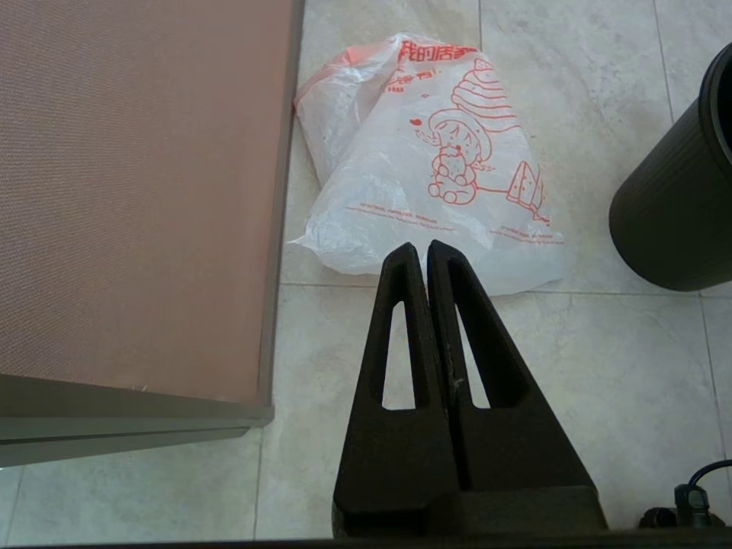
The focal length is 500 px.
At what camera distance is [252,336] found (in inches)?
22.60

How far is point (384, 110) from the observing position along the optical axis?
2.179 feet

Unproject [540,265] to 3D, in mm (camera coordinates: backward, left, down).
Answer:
(-661, -234, -12)

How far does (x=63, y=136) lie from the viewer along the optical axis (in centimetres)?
23.6

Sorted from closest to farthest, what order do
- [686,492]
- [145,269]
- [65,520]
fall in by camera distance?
1. [145,269]
2. [686,492]
3. [65,520]

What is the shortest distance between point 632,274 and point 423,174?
1.166ft

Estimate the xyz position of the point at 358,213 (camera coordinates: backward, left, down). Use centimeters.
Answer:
(-54.2, 0.8, -6.7)

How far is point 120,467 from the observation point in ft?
2.107

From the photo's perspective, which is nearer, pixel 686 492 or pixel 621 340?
pixel 686 492

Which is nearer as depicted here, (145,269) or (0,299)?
(0,299)

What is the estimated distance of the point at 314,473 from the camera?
635 millimetres

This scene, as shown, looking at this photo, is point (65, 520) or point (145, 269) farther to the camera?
point (65, 520)

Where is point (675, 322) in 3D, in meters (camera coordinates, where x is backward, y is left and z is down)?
(-0.693, -0.441, 0.068)

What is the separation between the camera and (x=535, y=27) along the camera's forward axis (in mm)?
882

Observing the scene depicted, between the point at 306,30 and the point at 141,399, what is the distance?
0.757 metres

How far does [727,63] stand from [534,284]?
316 mm

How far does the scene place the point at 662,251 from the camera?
62.7 centimetres

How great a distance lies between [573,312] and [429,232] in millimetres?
265

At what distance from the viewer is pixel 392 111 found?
66.5 centimetres

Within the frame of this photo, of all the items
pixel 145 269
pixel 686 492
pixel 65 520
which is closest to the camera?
pixel 145 269

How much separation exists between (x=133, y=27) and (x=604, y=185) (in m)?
0.694

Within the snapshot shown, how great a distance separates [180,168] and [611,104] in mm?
747

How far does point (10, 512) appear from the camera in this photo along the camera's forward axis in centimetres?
63.2
